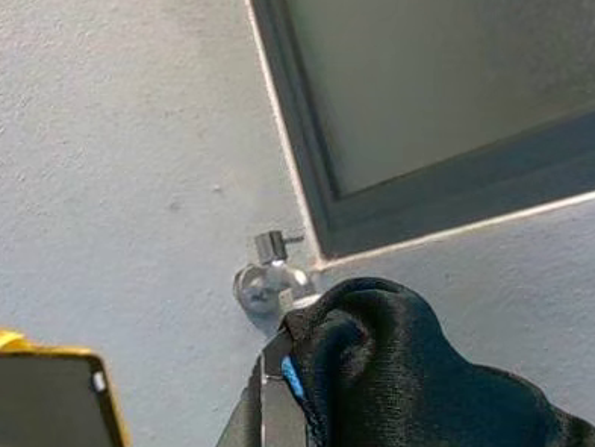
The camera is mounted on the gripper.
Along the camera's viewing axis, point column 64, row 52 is 52 cm out.
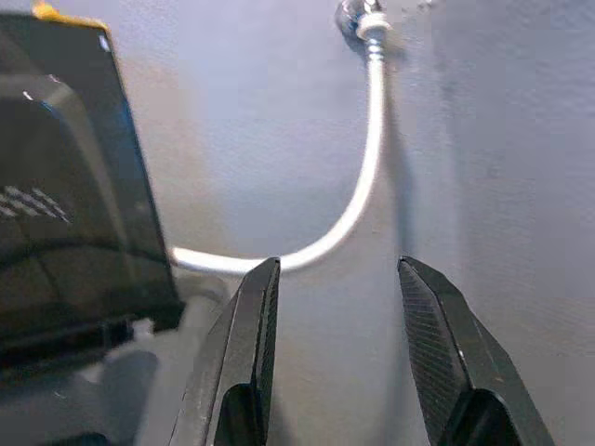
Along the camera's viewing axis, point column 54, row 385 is 33 cm out.
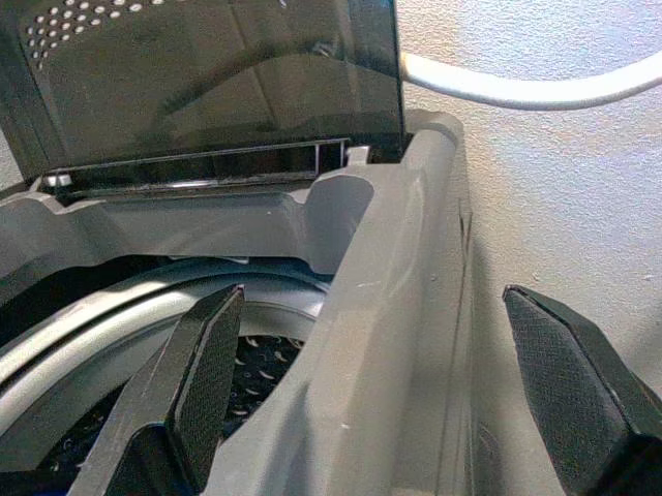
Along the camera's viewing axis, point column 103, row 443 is 6 cm out.
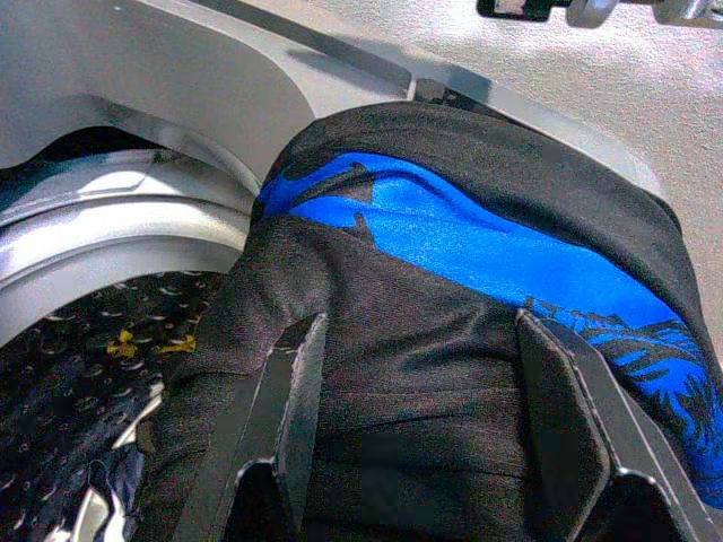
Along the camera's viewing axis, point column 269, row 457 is 7 cm out.
